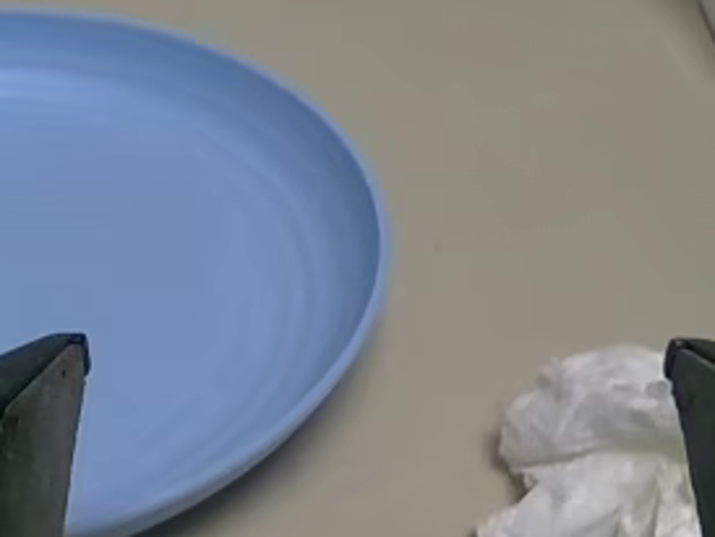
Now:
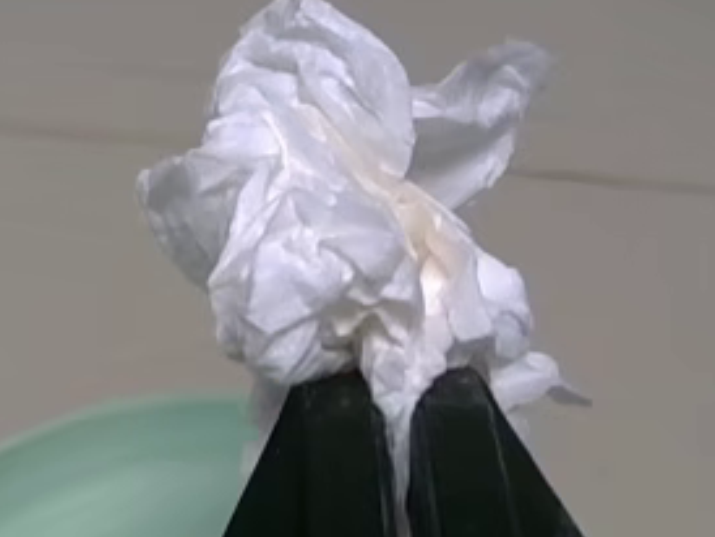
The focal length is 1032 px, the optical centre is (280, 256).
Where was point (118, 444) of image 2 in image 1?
out of view
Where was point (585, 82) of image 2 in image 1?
out of view
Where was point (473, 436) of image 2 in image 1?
on the gripper
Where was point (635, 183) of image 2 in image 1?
out of view
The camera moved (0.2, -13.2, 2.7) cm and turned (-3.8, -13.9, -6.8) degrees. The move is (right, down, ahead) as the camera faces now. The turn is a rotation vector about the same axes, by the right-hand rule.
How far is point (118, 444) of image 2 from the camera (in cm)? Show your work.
Same point in image 1: out of view, so can't triangulate
Depth by eye ≈ 27.1 cm
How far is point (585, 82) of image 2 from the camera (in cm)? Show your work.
Same point in image 1: out of view, so can't triangulate
Depth by eye ≈ 43.8 cm
